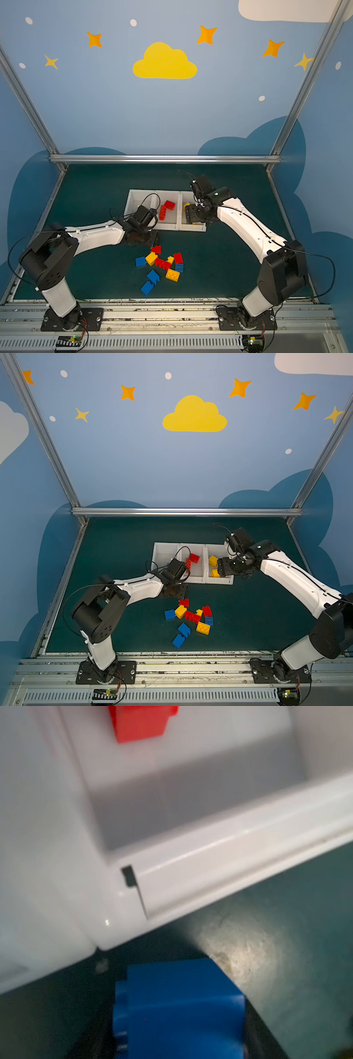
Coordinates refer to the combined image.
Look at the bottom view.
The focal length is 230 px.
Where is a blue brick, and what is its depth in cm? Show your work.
Position in the image: (180, 1004)
Opposite edges: (113, 1008), (245, 1008)
Span in pixels = 245 − 113 = 132 px
Actual span ≈ 4.3 cm
Distance from the camera = focal length × actual span / span in pixels = 230 × 4.3 / 132 = 7.5 cm
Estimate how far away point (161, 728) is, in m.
0.089
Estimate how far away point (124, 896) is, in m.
0.060
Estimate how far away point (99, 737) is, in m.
0.091
